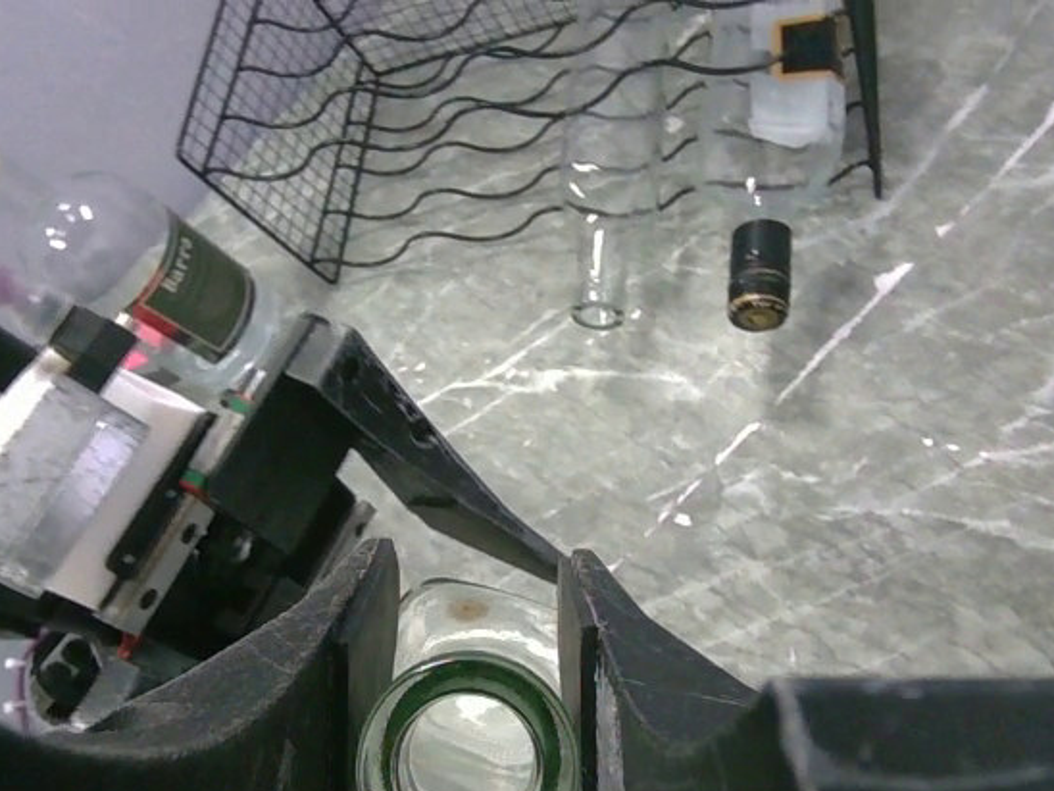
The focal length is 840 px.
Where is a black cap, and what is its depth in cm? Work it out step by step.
Pixel: (758, 251)
Endpoints: (757, 330), (762, 221)
Size in the image = sqrt((762 - 757)^2 + (330 - 221)^2) = 109 px
True size ≈ 5.2 cm
Depth = focal length * true size / size in the image = 840 * 5.2 / 109 = 40.1 cm
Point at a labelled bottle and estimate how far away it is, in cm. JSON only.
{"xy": [776, 106], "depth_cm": 42.2}
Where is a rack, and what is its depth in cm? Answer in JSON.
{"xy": [374, 116], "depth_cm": 65.3}
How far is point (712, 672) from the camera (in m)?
0.087
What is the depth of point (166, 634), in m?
0.228
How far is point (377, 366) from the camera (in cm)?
23.9
